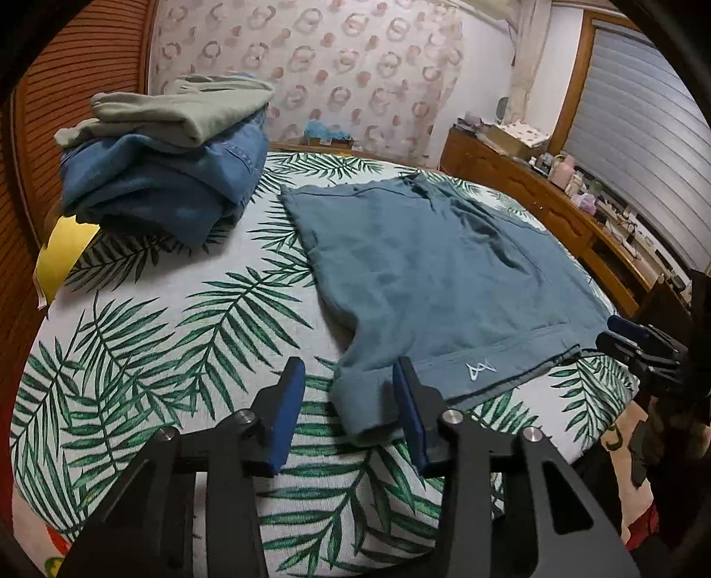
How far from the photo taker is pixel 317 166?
353 mm

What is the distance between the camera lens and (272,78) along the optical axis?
4.689ft

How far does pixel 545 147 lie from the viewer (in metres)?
1.41

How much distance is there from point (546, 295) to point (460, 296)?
125 mm

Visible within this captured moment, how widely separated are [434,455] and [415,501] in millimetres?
59

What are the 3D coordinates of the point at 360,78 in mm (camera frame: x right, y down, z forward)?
(48, -1527, 1563)

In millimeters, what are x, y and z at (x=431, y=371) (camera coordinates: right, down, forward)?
(42, 45, 142)

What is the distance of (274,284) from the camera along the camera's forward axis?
177mm

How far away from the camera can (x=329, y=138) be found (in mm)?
1722

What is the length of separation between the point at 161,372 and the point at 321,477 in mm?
95

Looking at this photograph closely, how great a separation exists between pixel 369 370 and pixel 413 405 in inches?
1.91

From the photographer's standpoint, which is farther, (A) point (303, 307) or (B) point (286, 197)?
(B) point (286, 197)

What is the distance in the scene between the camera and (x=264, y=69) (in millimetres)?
1367

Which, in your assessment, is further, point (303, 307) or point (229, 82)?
point (229, 82)

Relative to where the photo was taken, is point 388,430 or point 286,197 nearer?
point 388,430

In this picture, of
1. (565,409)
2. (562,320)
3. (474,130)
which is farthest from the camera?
(474,130)

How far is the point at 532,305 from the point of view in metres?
0.22

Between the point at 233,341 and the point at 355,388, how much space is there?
2.77 inches

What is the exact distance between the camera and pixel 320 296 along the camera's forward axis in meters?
0.18

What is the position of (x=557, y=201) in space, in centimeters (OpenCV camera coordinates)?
(110.2, -48.3, 114.7)

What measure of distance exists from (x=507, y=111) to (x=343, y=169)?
82.41 inches

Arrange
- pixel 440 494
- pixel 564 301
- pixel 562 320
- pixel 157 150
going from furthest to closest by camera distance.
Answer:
pixel 564 301, pixel 562 320, pixel 157 150, pixel 440 494

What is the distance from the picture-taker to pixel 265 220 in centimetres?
22.9
